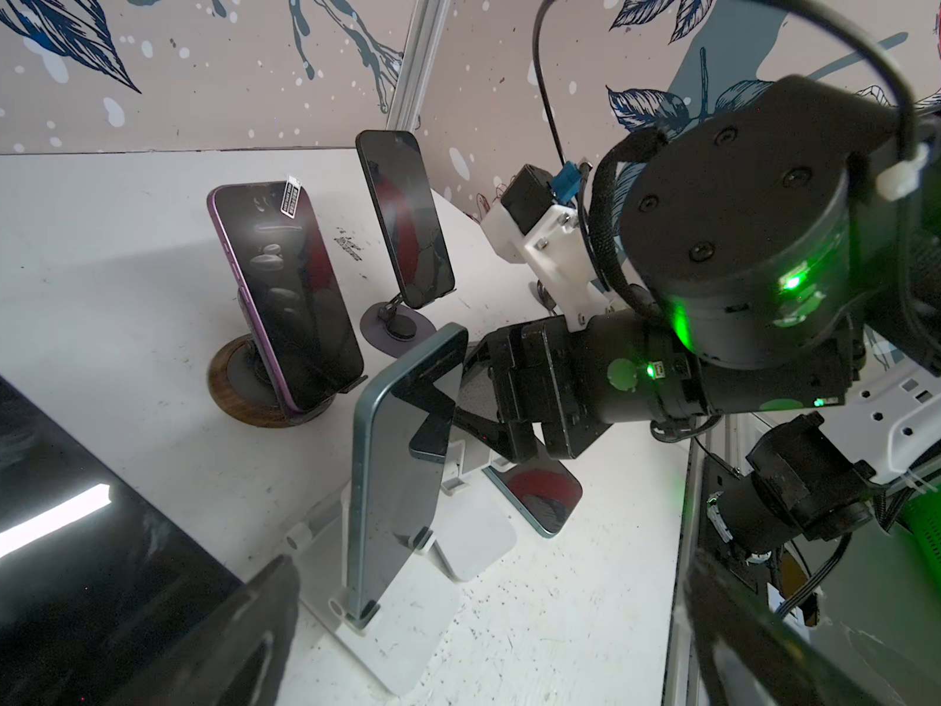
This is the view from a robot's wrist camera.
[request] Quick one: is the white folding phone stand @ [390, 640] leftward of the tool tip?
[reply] Yes
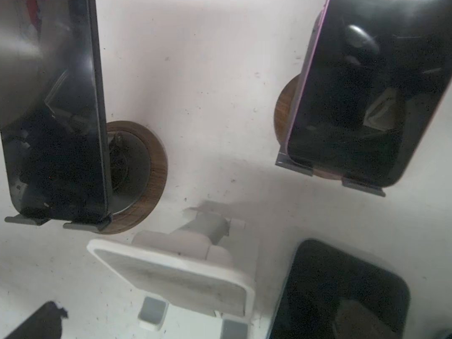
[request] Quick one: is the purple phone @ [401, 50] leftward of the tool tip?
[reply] No
